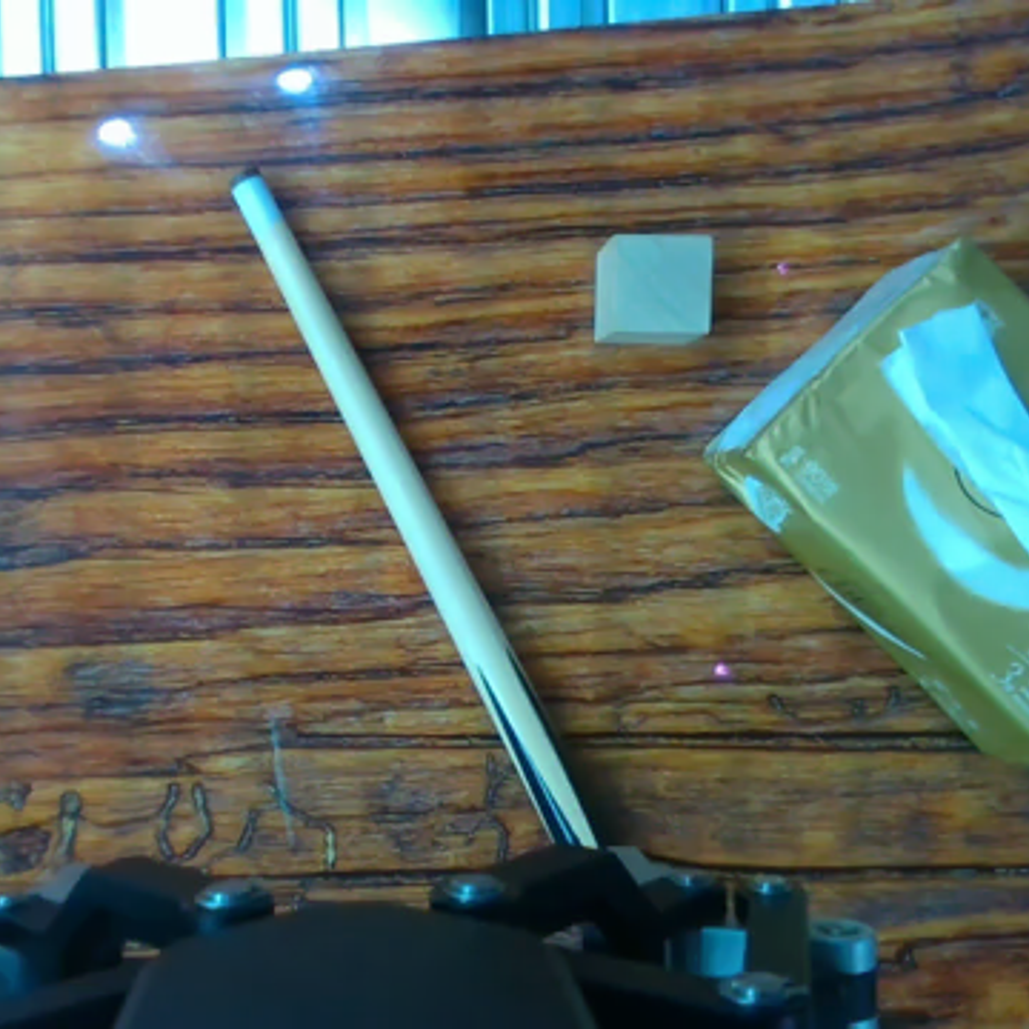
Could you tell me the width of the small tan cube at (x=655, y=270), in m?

about 0.035 m

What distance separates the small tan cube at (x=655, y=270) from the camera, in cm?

about 39.4 cm

